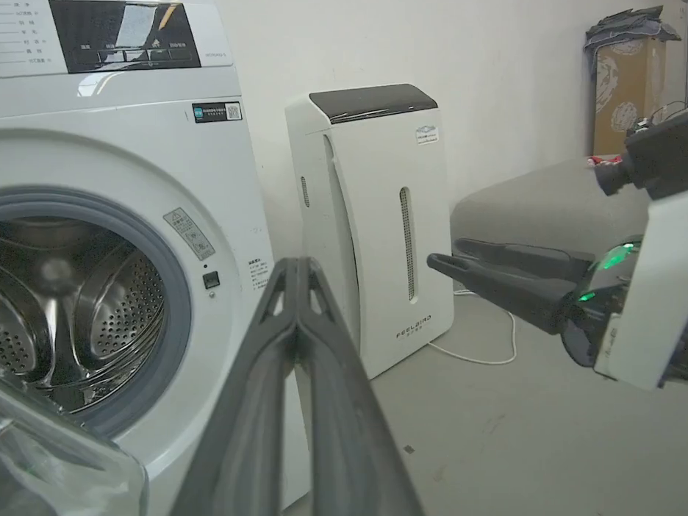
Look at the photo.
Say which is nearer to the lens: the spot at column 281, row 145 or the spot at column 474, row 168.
the spot at column 281, row 145

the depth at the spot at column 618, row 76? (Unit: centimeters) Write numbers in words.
one hundred seventy-five centimetres

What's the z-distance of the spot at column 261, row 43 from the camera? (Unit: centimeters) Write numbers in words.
ninety-seven centimetres

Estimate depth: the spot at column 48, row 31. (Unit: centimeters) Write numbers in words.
thirty-three centimetres

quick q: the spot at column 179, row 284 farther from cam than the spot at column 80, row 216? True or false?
true

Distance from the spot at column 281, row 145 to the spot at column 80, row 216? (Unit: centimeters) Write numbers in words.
seventy-six centimetres

